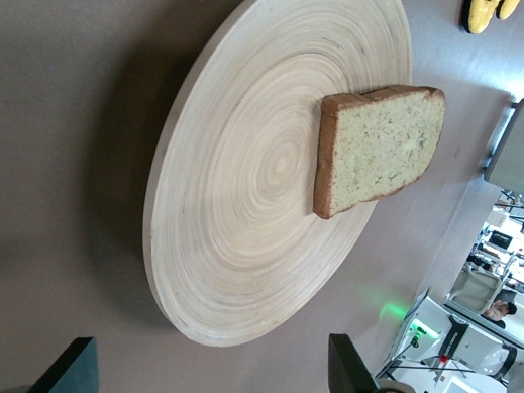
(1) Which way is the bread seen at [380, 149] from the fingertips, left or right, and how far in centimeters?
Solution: Right: 14.0 cm
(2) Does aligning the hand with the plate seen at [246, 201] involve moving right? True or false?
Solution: True
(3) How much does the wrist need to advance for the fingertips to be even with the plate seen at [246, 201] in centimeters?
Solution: Approx. 15.0 cm
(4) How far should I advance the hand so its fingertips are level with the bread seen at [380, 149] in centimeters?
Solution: Approx. 20.6 cm
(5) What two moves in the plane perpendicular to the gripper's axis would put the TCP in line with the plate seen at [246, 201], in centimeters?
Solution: Right: 1.6 cm, up: 4.4 cm
